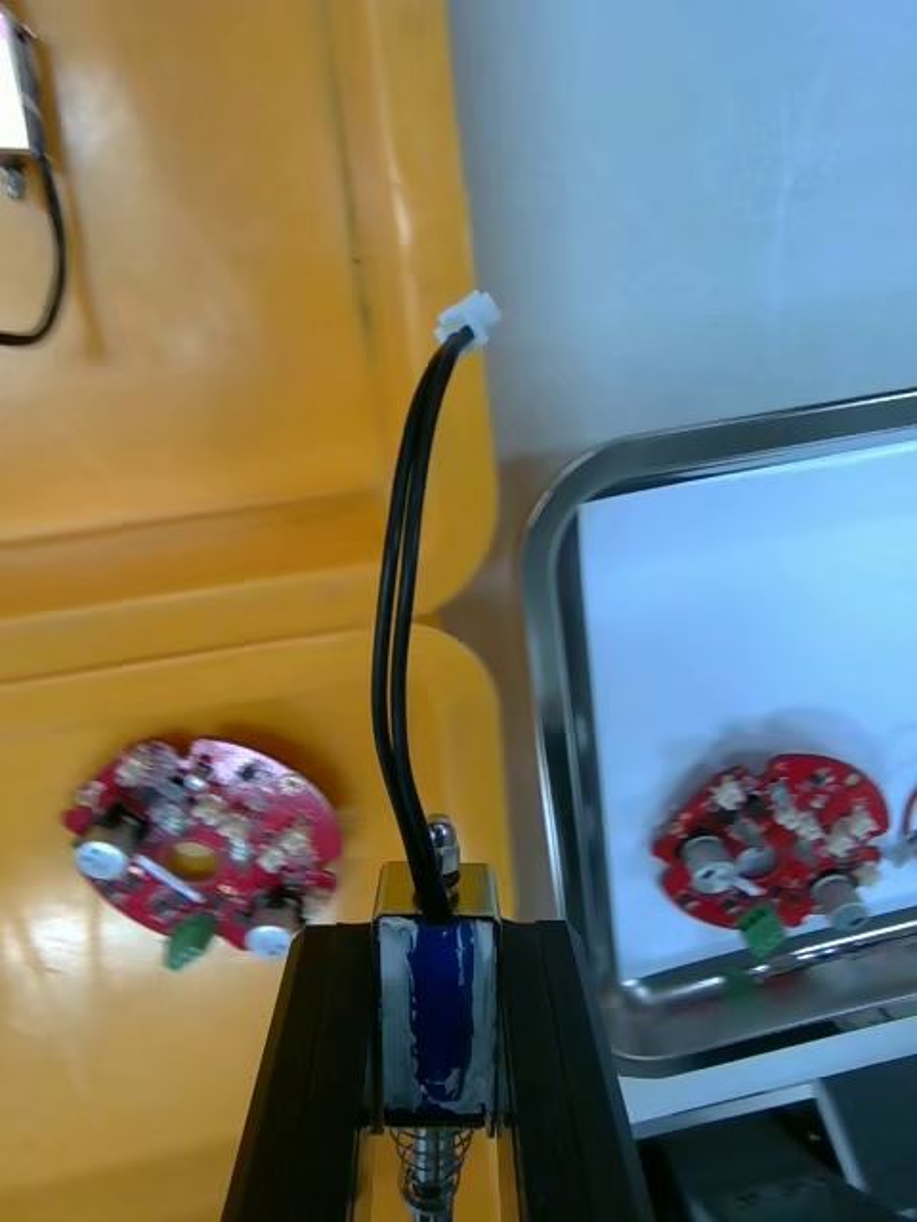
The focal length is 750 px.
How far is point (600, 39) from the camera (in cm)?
20.9
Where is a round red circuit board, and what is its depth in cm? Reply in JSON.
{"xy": [153, 833], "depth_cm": 25.4}
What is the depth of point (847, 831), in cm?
28.5
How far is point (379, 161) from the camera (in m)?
0.156
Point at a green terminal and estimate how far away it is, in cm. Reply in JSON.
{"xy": [191, 936], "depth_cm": 26.4}
